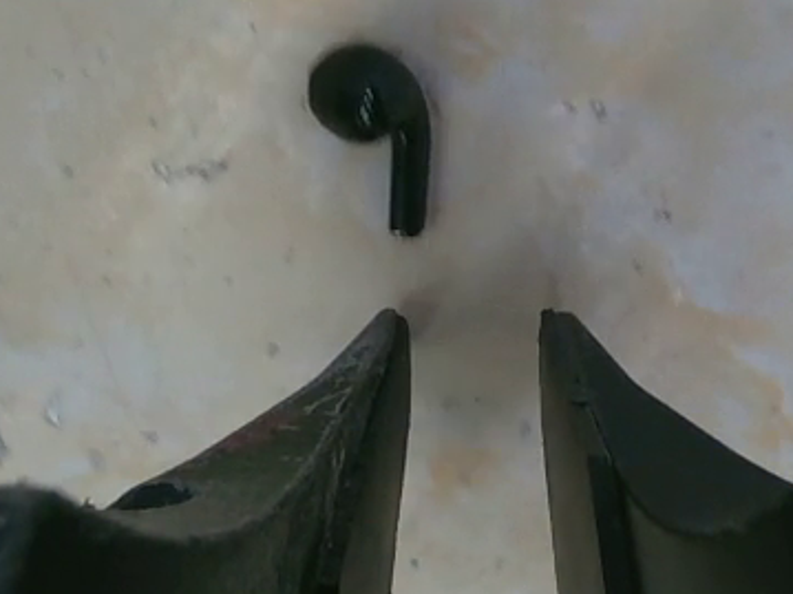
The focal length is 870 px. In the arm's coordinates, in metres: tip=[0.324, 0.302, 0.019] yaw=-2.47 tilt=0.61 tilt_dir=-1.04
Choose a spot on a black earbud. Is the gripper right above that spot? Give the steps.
Black earbud: at (365, 96)
Spot straight below the gripper: (478, 318)
Gap right in the picture ≈ -0.018 m
Gap up in the picture ≈ 0.040 m
Picture right, in the arm's axes = (cos(yaw), sin(yaw)) = (cos(-2.47), sin(-2.47)) = (-0.783, -0.622)
Picture up, in the arm's axes = (-sin(yaw), cos(yaw)) = (0.622, -0.783)
Move = gap right * picture right + gap up * picture up = -0.018 * (-0.783, -0.622) + 0.040 * (0.622, -0.783) = (0.039, -0.020) m
New position = tip + move = (0.324, 0.302) + (0.039, -0.020) = (0.363, 0.282) m
Length of the move = sqrt(0.039^2 + (-0.020)^2) = 0.044 m
Lined up (within 0.02 m)? 0.044 >= 0.02, so no
